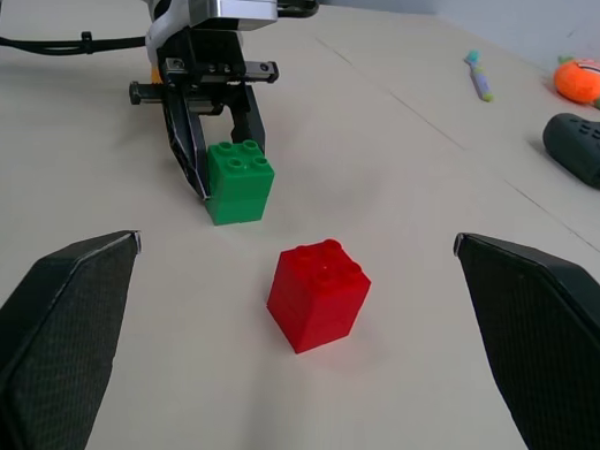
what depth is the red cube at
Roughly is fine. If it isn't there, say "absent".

It's roughly 191 mm from the lens.

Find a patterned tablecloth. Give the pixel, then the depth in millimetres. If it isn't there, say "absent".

absent

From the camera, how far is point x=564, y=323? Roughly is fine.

The camera is 69 mm from point x=564, y=323.

